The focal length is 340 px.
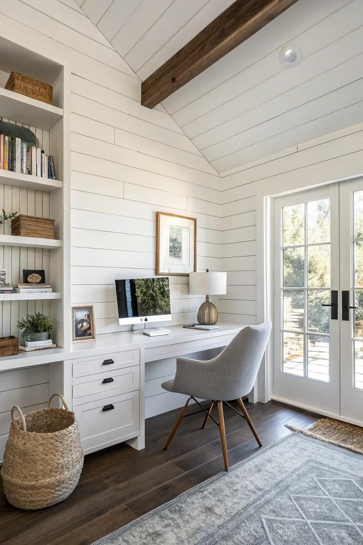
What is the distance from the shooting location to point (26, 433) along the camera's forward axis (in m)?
1.73

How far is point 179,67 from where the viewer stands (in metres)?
2.60

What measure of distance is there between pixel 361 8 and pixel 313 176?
1.17 m

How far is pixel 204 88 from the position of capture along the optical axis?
290cm

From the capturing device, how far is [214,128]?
327 cm

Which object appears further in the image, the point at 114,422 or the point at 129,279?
the point at 129,279

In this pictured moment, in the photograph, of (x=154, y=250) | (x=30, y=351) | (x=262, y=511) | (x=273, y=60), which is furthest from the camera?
(x=154, y=250)

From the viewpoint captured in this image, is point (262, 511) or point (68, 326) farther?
point (68, 326)

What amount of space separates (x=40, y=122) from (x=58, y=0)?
3.22 feet

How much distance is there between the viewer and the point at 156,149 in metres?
3.16

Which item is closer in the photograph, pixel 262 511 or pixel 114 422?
pixel 262 511

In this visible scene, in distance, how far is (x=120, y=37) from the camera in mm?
2732

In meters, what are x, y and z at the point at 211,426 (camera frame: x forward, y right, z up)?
(2.73, 0.24, -1.23)

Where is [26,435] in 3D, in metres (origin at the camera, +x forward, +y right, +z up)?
(1.72, -0.78, -0.82)

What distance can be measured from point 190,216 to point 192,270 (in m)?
0.54

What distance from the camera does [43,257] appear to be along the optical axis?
7.86 feet

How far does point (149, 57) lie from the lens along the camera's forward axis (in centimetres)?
280

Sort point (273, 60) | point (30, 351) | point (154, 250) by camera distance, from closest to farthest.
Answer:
1. point (30, 351)
2. point (273, 60)
3. point (154, 250)

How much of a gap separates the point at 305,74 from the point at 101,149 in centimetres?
162

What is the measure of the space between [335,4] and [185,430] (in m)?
3.01

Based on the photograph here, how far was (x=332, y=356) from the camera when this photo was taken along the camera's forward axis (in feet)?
9.51

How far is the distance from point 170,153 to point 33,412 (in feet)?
8.06

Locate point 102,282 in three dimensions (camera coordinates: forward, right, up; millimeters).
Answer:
(2711, -627, -77)
